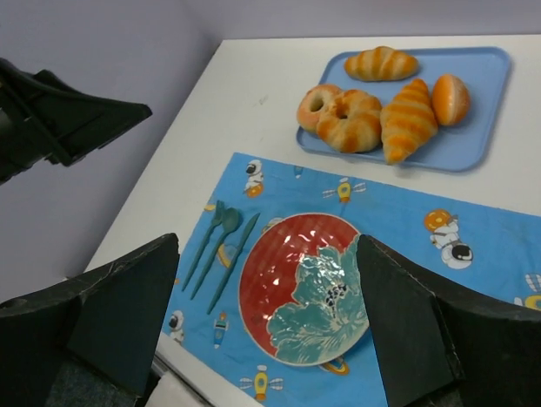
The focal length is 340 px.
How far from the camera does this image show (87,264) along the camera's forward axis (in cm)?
84.3

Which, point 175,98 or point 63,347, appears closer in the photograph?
point 63,347

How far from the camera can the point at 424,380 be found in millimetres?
79

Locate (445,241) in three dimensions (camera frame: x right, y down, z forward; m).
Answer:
(0.230, 0.050, 0.442)

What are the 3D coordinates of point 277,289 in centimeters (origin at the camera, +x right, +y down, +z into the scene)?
(1.0, 13.1, 52.0)

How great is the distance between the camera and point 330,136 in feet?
1.771

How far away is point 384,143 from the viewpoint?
49.9cm

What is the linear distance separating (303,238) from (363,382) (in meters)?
0.210

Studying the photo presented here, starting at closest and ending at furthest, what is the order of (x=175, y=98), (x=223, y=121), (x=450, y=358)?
(x=450, y=358)
(x=223, y=121)
(x=175, y=98)

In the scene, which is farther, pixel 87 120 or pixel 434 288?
pixel 87 120

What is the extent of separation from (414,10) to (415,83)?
5.84 inches

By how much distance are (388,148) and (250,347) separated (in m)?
0.356

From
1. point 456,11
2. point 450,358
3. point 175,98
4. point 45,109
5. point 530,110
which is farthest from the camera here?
point 175,98

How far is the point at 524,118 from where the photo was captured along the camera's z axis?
45.5 centimetres

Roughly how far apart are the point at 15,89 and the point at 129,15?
0.593 metres

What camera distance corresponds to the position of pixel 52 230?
765 millimetres

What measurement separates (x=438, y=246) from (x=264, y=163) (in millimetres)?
339

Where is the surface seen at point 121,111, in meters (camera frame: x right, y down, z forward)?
(-0.141, -0.086, 0.324)

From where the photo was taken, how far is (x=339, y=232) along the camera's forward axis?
0.500m

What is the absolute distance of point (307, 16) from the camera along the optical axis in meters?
0.689

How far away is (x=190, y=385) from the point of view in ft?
1.775

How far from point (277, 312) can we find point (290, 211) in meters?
0.165

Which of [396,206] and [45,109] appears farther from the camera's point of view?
[396,206]
